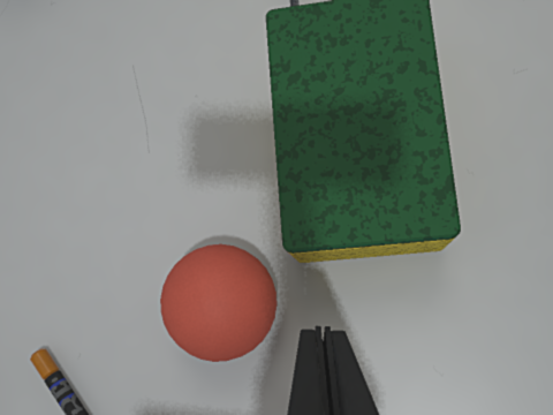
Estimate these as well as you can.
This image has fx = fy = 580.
Input: If I'm looking through this camera, how far away is the ball located at (x=218, y=302) in mm? Tell me briefly.
Output: Roughly 193mm.
Input: Tell me how far into the scene the sponge located at (x=360, y=130) sits, measured from the camera. Report lengths in mm. Tell me briefly.
Output: Somewhere near 199mm.
Input: Is it point (x=222, y=247) or point (x=110, y=136) that's closer to the camera? Tell me briefly.
Output: Point (x=222, y=247), it seems.
Input: Is point (x=25, y=288) farther from the camera than point (x=369, y=111), or is it the other way around? Tell me briefly.
Output: That's point (x=25, y=288).
Input: So how far away from us is point (x=236, y=52) in this picture in mm? Tell me briefly.
Output: That's 256mm.
Input: distance the ball located at (x=218, y=302) and the sponge located at (x=360, y=130)
Report lengths in mm. Tell me briefly.
Output: I'd say 76mm.
Input: How far is point (x=492, y=10) from me, looking through this camera in mm? Tell me briefly.
Output: 243mm, roughly.
Input: What's the depth of point (x=547, y=240) in this frame in mm? Tell me briefly.
Output: It's 222mm away.
